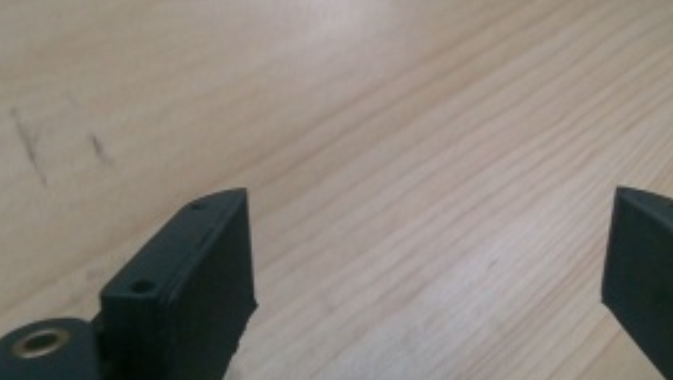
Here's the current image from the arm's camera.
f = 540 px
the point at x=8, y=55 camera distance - 235 millimeters
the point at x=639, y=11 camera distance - 240 millimeters
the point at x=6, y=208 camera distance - 192 millimeters
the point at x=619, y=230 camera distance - 97 millimeters
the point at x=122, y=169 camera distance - 200 millimeters
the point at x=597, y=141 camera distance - 199 millimeters
